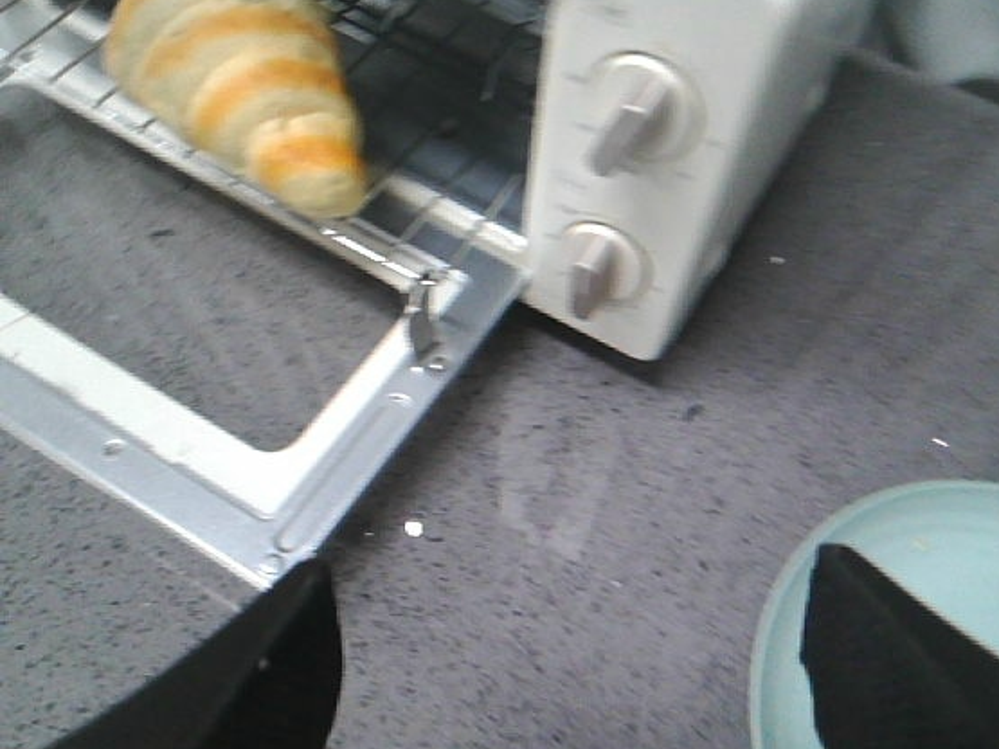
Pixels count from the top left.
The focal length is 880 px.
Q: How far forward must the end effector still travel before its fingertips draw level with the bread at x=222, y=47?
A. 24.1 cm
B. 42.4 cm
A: A.
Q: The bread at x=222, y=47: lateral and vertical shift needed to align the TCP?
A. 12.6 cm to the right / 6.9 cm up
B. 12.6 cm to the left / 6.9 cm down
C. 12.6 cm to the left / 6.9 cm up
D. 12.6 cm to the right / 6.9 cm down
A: C.
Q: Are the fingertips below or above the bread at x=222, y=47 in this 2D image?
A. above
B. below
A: B.
